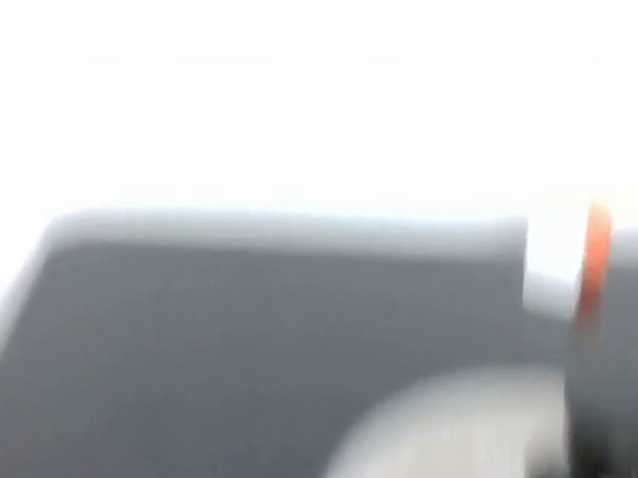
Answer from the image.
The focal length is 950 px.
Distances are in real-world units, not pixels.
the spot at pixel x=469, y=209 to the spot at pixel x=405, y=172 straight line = 5.7cm
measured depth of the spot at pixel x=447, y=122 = 68.5cm
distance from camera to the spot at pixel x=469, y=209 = 71.3cm
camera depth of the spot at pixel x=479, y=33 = 65.5cm
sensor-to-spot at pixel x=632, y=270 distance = 70.0cm
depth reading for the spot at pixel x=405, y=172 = 70.1cm
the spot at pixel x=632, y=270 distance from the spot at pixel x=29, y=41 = 46.3cm
